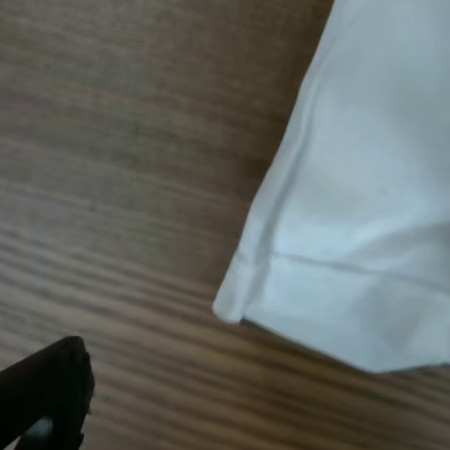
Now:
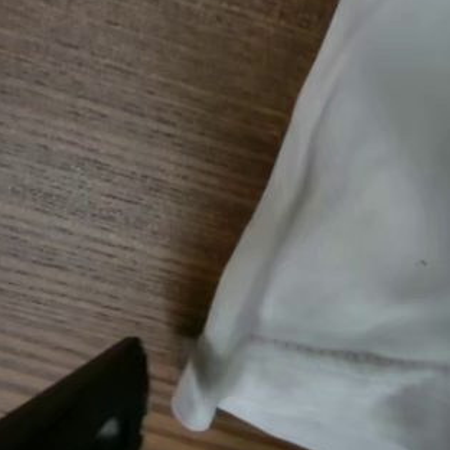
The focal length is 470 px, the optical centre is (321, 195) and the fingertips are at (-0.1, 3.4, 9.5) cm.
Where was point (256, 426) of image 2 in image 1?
[271, 331]
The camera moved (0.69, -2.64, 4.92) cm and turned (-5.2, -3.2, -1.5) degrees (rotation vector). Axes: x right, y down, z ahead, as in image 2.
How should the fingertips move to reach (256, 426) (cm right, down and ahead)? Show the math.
Same point in image 1: (271, 331)
Lens distortion: small
Corrected for the turn = (271, 331) rotated by (5.2, 3.2, 1.5) degrees = (295, 284)
Disparity in y = 284 - 426 = -142 px
Pixels from centre = 284 - 195 = 89 px
Depth = (focal length * move down - pixels from centre * move ahead) / disparity = (470 * (-2.64) - 89 * 4.92) / (-142) = (-1240.8 - 437.88) / (-142) = -1678.68 / (-142) = 11.8 cm
Right of the camera = (x - centre x) * depth / focal length = (256 - 321) * 11.8 / 470 = -1.6 cm
Down from the camera = (y - centre y) * depth / focal length = (426 - 195) * 11.8 / 470 = 5.8 cm
Offset = (right, down, depth) - fingertips = (-1.6, 5.8, 11.8) - (-0.1, 3.4, 9.5) = (-1.5, 2.4, 2.3) cm
Between the fingers? no
